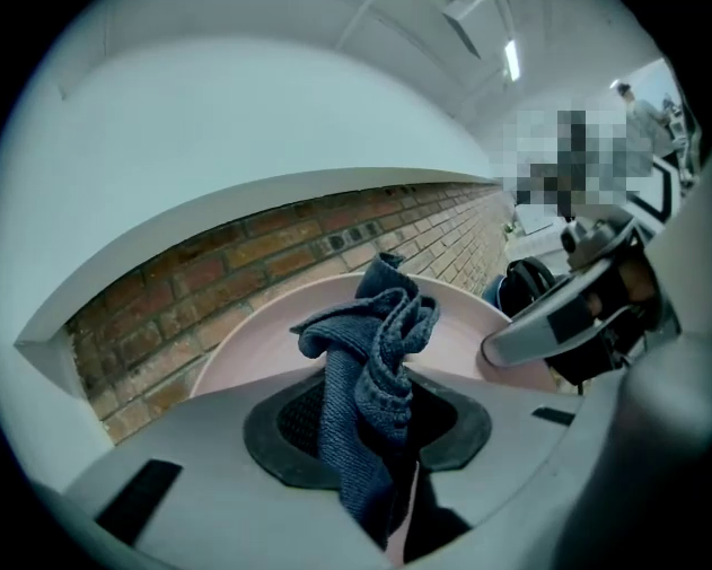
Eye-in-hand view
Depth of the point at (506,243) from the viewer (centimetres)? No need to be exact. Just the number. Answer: 137
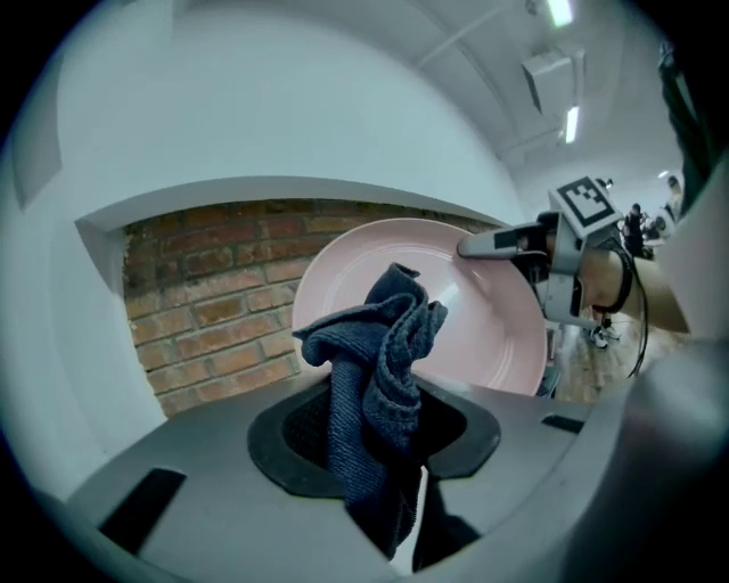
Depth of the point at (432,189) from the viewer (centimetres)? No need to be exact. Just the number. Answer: 54
